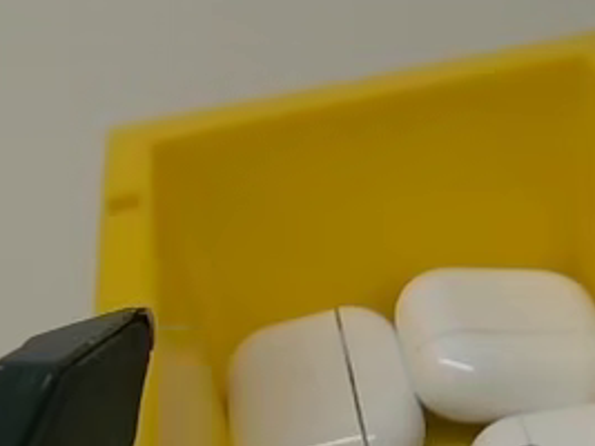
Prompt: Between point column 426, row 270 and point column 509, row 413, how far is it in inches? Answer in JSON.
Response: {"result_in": 1.6}

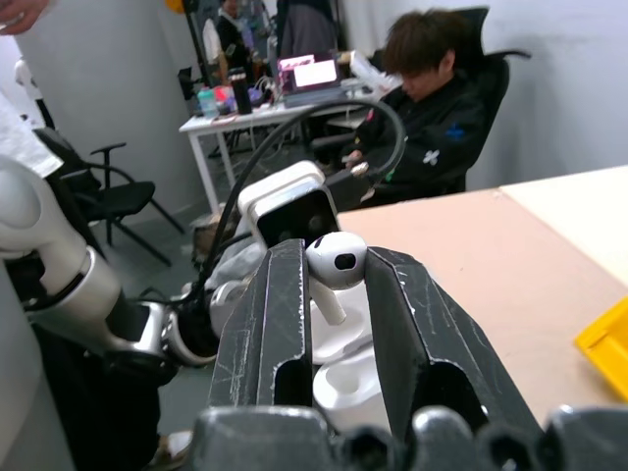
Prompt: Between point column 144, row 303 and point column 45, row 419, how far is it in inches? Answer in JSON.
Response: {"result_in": 4.9}

